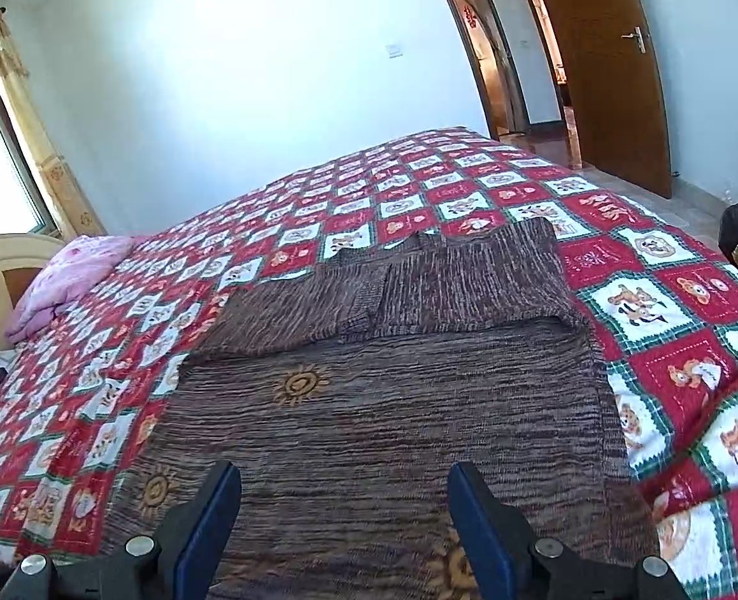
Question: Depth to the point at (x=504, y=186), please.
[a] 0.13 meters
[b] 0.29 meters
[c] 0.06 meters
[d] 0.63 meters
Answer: d

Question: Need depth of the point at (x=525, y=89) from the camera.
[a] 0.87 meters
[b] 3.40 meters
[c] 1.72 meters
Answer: b

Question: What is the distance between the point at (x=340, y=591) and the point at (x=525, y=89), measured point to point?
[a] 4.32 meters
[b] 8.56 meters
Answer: a

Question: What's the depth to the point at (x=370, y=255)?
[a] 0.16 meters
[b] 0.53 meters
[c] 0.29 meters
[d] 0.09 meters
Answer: b

